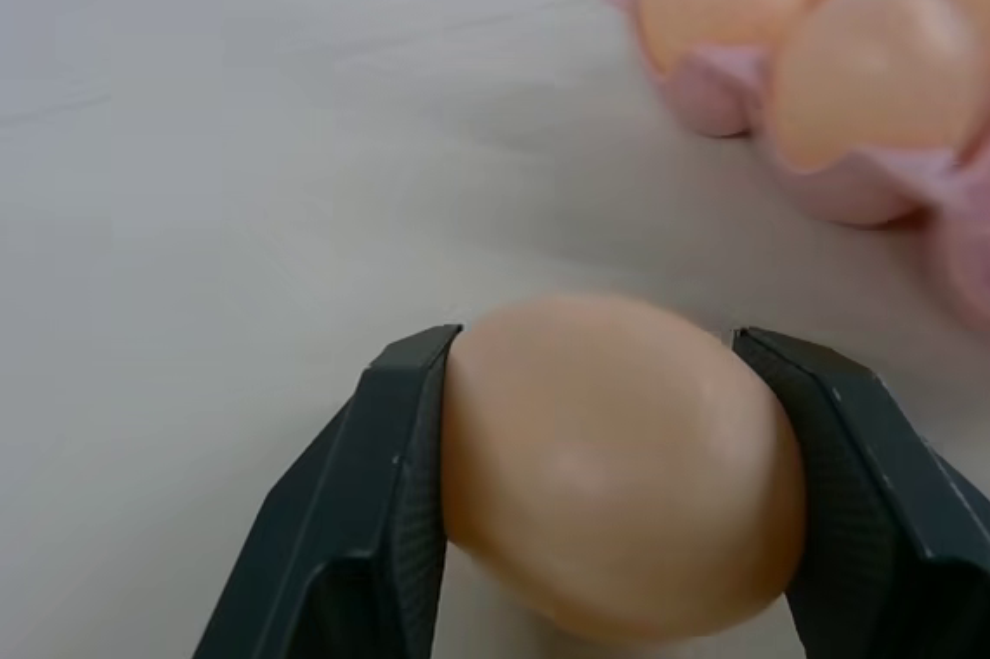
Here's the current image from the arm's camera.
Ignore everything else; how wide is the egg located at (626, 484)?
[a] 9 cm
[b] 4 cm
[c] 14 cm
[d] 6 cm
Answer: [b]
